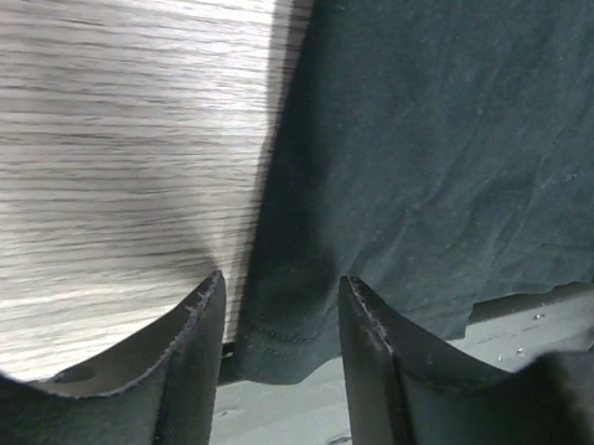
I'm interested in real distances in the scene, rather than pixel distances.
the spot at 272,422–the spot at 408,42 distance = 156 mm
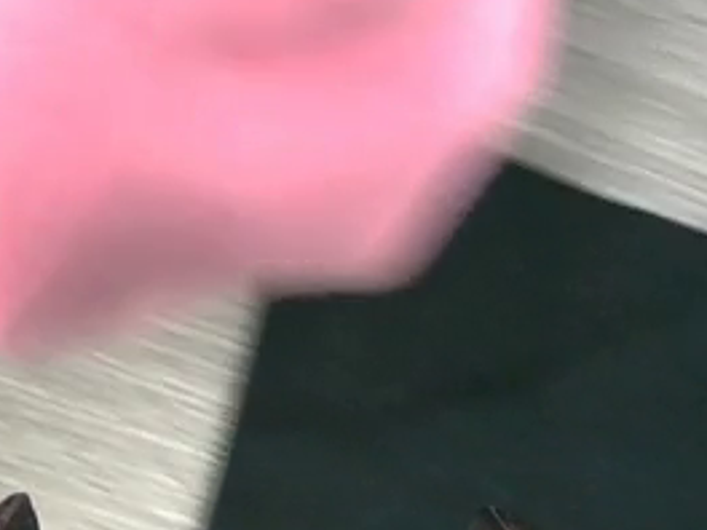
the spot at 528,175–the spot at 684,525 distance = 83 mm
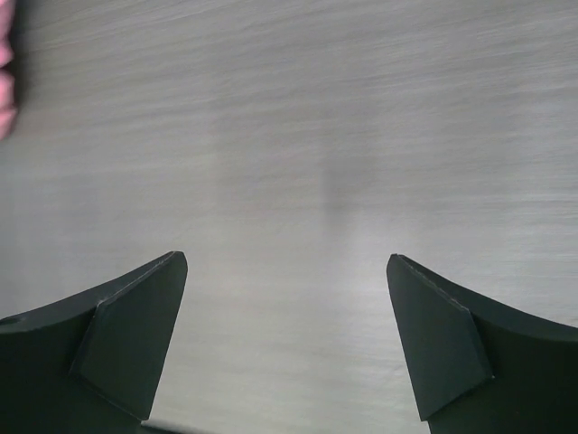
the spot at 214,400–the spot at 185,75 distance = 374 mm
